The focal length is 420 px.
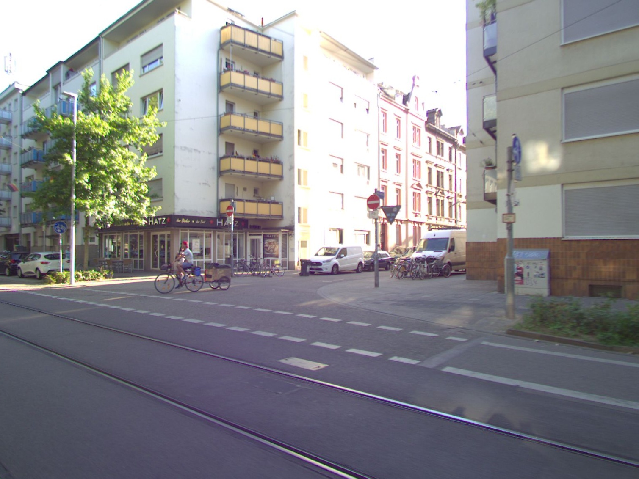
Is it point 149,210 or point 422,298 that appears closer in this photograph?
point 422,298

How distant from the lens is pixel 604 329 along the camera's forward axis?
7334 millimetres

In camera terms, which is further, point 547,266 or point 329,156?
point 329,156

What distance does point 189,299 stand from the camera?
11965 mm

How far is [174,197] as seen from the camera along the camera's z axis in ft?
81.0

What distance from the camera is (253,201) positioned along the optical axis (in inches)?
1095

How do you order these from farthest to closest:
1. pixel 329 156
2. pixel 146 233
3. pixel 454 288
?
pixel 329 156, pixel 146 233, pixel 454 288

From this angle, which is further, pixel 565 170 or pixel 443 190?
pixel 443 190

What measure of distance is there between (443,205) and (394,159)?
39.8 ft

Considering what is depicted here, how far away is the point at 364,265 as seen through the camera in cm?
2829

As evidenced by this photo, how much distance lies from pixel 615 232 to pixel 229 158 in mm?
20569

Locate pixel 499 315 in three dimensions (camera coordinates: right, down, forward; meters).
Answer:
(3.78, 1.56, 9.28)

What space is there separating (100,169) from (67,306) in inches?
509

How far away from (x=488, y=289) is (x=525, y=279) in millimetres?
1264

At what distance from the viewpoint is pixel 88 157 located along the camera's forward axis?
20.0m

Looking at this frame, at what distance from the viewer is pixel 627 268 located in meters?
11.9

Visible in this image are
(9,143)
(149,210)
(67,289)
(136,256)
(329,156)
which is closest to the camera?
(67,289)

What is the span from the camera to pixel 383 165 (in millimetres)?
39738

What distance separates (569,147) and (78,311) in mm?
13919

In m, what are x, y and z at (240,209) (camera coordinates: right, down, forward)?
(-5.14, -1.88, 27.15)

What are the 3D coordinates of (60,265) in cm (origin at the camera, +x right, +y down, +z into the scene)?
(-1413, 135, 2196)

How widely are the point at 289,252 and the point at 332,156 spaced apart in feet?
28.4

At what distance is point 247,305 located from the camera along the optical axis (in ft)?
35.3
